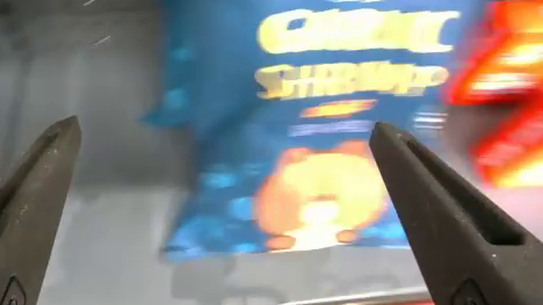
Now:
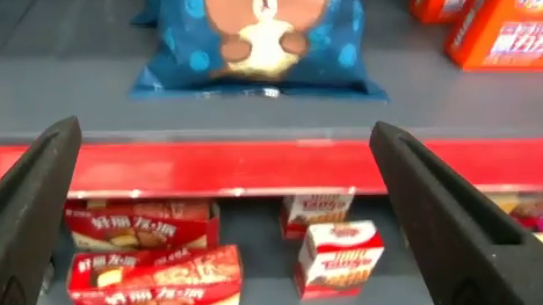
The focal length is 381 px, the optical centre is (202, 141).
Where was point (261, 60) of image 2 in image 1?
[307, 245]
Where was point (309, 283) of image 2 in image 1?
hidden
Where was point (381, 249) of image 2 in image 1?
hidden
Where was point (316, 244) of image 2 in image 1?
hidden
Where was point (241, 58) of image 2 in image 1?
[288, 245]
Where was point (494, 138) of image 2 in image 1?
hidden
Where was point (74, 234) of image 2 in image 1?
hidden
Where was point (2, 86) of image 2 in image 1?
hidden
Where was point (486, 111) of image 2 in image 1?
hidden
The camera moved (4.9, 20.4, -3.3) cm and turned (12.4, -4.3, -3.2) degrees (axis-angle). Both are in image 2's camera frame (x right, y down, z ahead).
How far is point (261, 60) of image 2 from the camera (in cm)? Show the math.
In image 1: (307, 245)
Lens distortion: small
Without the rotation = (307, 245) rotated by (-12.4, 4.3, 3.2) degrees = (341, 352)
Shift in y = 352 - 60 = 292 px
Pixels from centre = 352 - 141 = 211 px
Depth = (focal length * move down - pixels from centre * move ahead) / shift = (381 * 20.4 - 211 * (-3.3)) / 292 = (7772.4 - (-696.3)) / 292 = 8468.7 / 292 = 29.0 cm
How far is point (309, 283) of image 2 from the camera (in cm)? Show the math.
In image 1: hidden, so can't triangulate
Depth ≈ 57.8 cm
